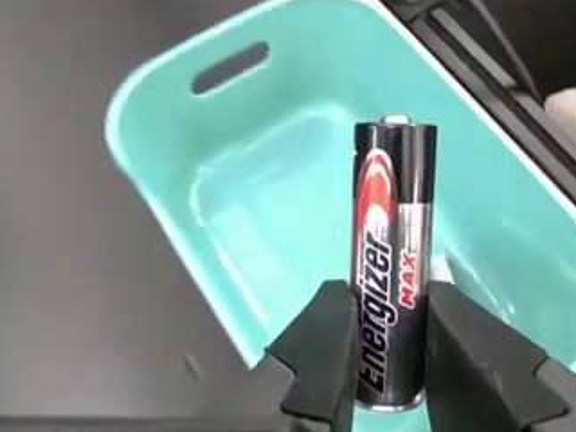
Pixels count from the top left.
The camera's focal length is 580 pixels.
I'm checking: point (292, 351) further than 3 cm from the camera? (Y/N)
Y

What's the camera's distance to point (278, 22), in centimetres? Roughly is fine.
21 cm

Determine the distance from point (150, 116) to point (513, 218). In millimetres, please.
131 mm

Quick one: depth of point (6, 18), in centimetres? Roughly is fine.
29 cm

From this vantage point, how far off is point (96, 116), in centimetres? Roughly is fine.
27 cm

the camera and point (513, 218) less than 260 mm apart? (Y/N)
Y

